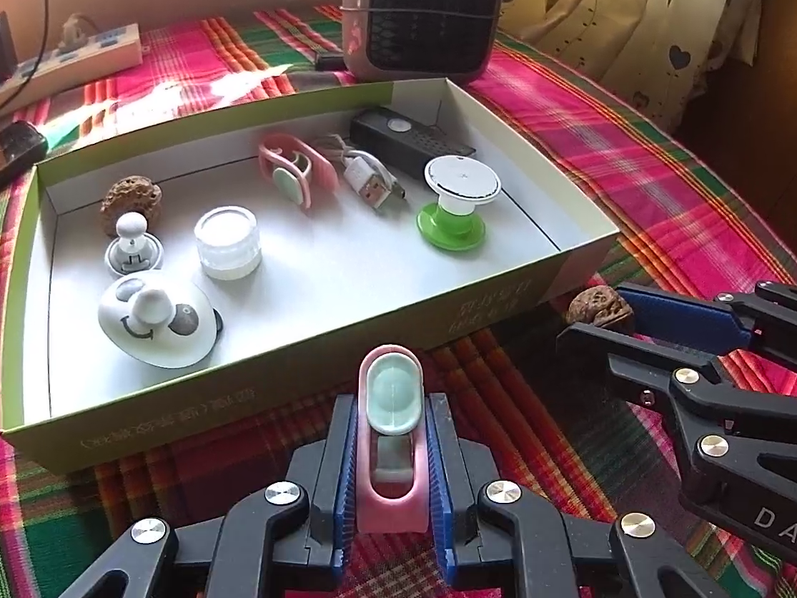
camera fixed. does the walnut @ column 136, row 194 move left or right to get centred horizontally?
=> Right
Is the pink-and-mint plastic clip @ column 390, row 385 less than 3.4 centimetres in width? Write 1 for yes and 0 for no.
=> 1
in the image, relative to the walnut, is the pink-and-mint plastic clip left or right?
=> Right
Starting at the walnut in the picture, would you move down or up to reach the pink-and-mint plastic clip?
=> Down
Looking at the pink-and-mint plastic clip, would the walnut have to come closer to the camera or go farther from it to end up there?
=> Closer
